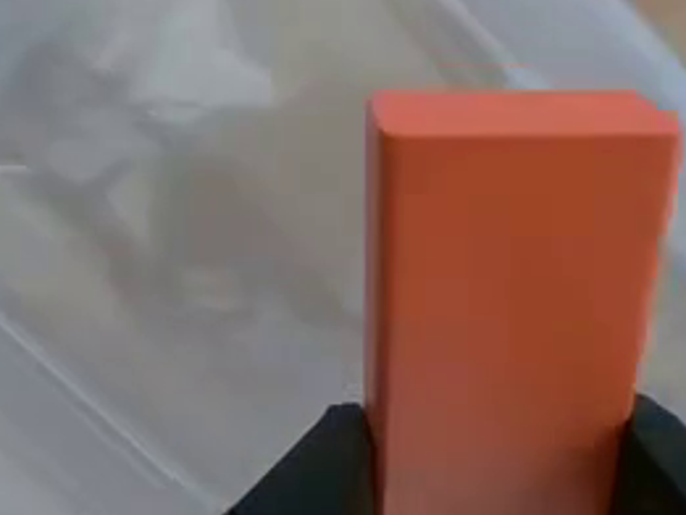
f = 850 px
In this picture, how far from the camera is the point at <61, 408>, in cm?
20.0 centimetres.
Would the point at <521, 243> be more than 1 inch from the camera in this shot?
Yes.
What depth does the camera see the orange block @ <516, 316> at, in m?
0.088 metres.
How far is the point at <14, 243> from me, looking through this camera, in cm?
19.5 centimetres.
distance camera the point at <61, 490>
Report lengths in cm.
20.3 centimetres.
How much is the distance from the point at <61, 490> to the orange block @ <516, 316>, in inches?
5.9 inches.
